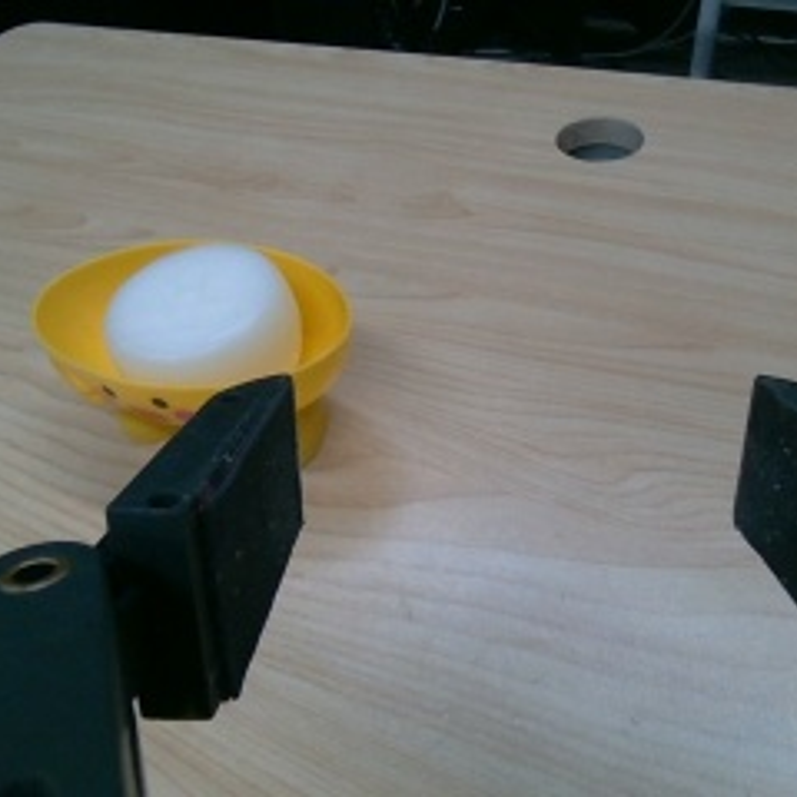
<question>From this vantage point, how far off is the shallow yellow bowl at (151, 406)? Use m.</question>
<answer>The depth is 0.240 m.</answer>
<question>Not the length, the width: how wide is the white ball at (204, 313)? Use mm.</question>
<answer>Just about 64 mm.</answer>
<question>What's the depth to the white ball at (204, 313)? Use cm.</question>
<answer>Roughly 24.1 cm from the viewpoint.</answer>
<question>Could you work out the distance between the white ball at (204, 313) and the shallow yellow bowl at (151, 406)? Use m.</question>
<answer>Roughly 0.036 m.</answer>
